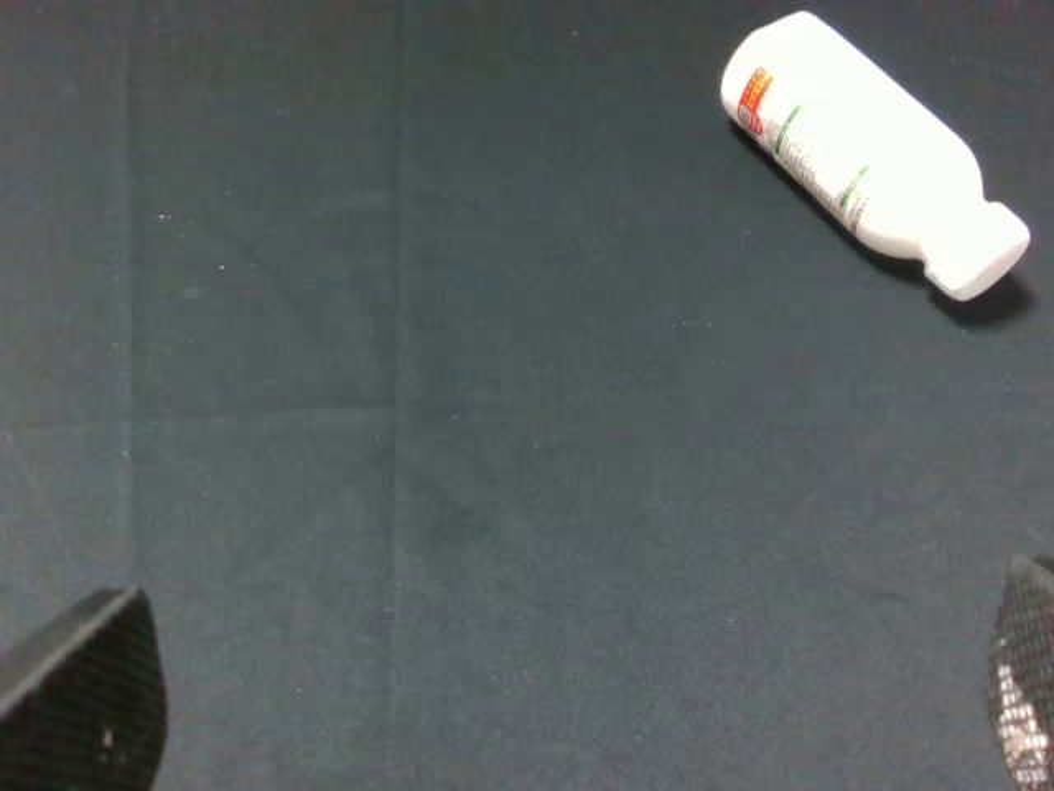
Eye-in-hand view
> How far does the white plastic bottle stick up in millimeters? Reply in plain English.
It stands 50 mm high.
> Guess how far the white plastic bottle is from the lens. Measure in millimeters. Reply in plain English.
Somewhere near 429 mm.
